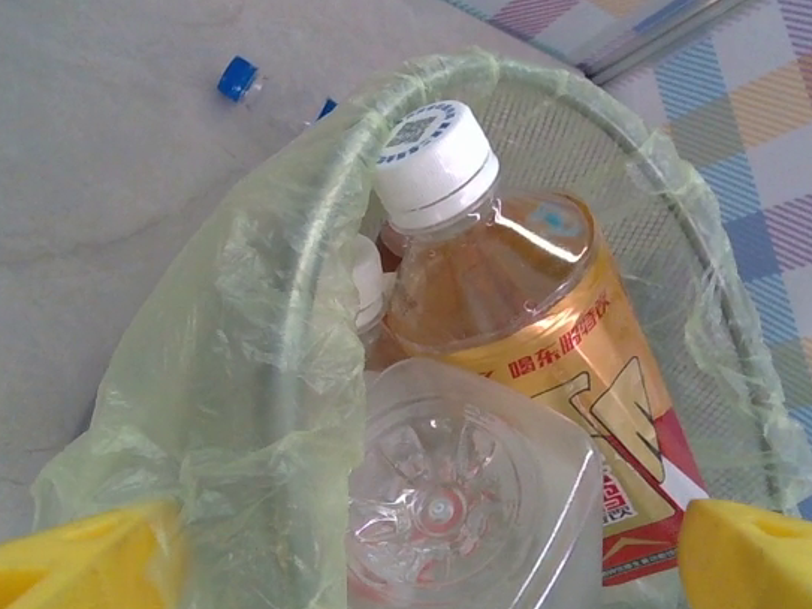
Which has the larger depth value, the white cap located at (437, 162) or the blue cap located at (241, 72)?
the blue cap

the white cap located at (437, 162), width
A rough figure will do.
3 cm

